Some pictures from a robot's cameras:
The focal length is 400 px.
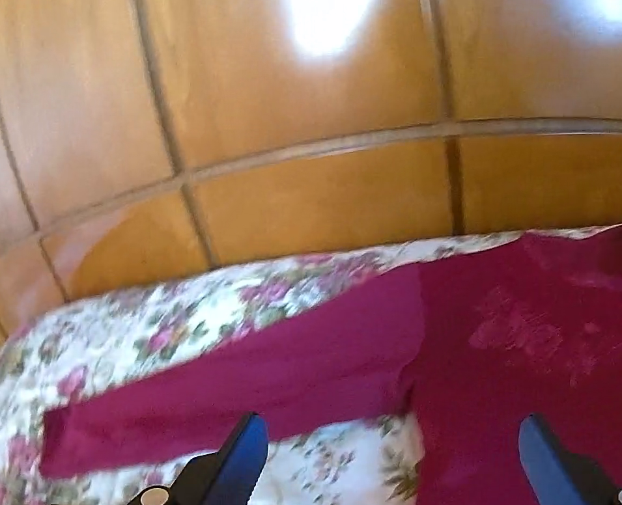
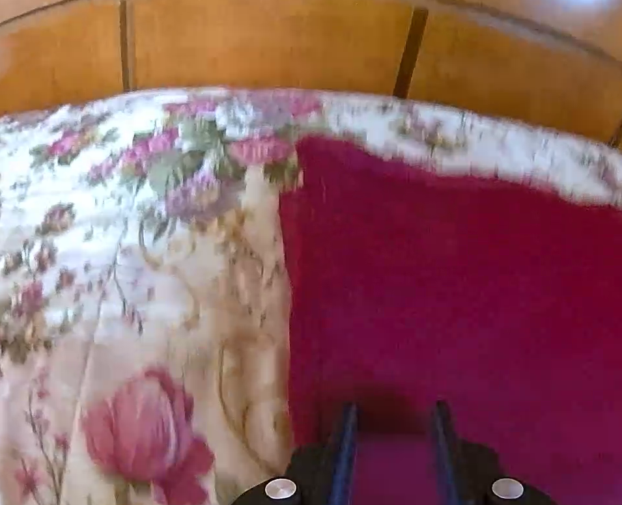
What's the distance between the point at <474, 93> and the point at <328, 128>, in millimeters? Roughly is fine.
282 millimetres
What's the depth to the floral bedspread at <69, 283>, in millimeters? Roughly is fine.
221 millimetres
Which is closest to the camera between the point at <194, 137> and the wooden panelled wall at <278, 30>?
The point at <194, 137>
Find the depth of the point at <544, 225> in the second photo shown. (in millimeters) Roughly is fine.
223 millimetres
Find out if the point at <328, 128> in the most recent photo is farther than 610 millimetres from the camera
No
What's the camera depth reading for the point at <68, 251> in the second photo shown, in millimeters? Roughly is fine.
243 millimetres
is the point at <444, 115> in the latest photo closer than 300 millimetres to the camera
No
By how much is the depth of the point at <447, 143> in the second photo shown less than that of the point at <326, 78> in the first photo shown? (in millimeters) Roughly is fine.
127 millimetres
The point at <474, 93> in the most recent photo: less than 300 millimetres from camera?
No
